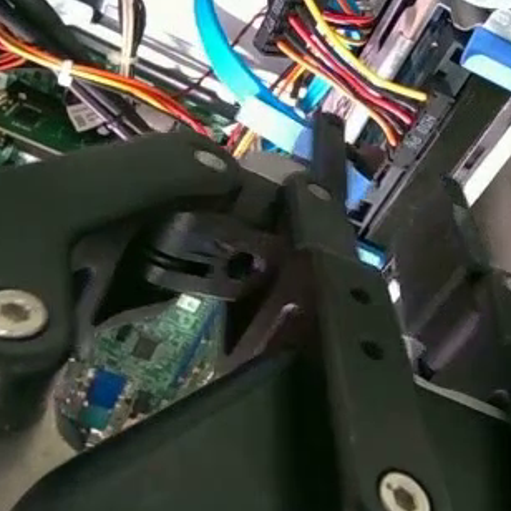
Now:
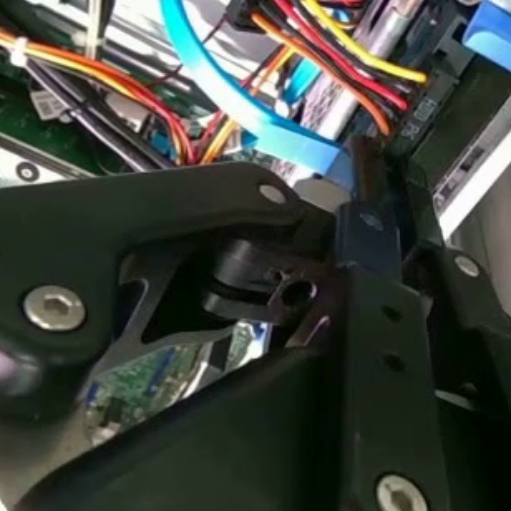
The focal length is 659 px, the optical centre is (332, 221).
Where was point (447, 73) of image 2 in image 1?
[444, 94]
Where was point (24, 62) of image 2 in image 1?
[69, 82]
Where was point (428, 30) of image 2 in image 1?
[430, 52]
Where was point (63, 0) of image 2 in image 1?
[94, 21]
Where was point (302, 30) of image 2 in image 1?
[320, 56]
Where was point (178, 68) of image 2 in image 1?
[200, 80]
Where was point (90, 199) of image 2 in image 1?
on the gripper
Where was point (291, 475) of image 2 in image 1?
on the gripper
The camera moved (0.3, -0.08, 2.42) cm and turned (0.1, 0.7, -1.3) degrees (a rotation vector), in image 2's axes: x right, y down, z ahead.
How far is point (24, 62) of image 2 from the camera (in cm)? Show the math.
Match in image 1: (69, 82)
Lens distortion: small
Without the rotation = (69, 82) rotated by (-0.1, -0.7, 1.3) degrees = (63, 76)
Disparity in x = 63 - 24 = 39 px
Pixels from centre = 63 - 332 = -269 px
Depth = (focal length × move right - pixels from centre × move ahead) / disparity = (659 × 0.3 - (-269) × 2.42) / 39 = (197.7 - (-650.98)) / 39 = 848.68 / 39 = 21.8 cm
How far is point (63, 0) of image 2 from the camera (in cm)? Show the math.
Match in image 1: (94, 21)
Lens distortion: small
Without the rotation = (94, 21) rotated by (-0.1, -0.7, 1.3) degrees = (90, 16)
Disparity in x = 90 - 63 = 27 px
Pixels from centre = 90 - 332 = -242 px
Depth = (focal length × move right - pixels from centre × move ahead) / disparity = (659 × 0.3 - (-242) × 2.42) / 27 = (197.7 - (-585.64)) / 27 = 783.34 / 27 = 29.0 cm
